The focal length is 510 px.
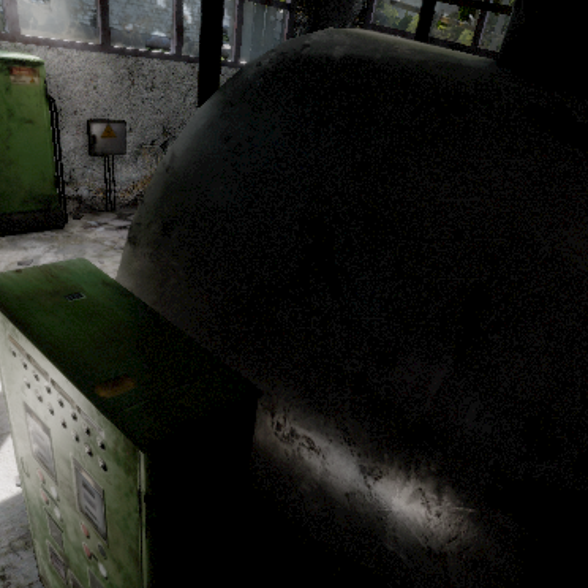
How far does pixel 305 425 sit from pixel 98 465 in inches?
32.6

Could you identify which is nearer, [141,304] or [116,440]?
[116,440]

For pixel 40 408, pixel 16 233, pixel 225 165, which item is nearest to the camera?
pixel 40 408

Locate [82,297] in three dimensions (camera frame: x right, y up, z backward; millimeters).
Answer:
(-925, -35, -2440)

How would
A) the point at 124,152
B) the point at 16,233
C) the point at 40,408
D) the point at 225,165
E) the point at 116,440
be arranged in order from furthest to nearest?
the point at 124,152, the point at 16,233, the point at 225,165, the point at 40,408, the point at 116,440

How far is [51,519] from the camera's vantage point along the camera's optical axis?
9.27 feet

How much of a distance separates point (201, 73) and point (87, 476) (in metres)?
2.34

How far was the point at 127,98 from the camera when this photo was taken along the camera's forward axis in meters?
9.41

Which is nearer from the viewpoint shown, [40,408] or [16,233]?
[40,408]

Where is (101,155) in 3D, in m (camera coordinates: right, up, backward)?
(-3.19, 2.31, -9.45)

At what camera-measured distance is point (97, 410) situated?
6.35ft

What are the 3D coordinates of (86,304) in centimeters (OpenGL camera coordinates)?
(-90, -6, -240)

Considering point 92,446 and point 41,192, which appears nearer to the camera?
point 92,446

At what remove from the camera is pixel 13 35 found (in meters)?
8.02

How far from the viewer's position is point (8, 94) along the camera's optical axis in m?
7.79

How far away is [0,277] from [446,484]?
7.03 ft

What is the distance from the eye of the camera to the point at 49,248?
832 cm

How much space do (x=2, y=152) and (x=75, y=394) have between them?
719cm

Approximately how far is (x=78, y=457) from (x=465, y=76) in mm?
2503

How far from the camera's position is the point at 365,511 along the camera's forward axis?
1.92m

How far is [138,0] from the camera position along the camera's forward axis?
32678 mm

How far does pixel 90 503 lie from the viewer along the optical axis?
229 cm

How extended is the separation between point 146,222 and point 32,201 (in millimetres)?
6659
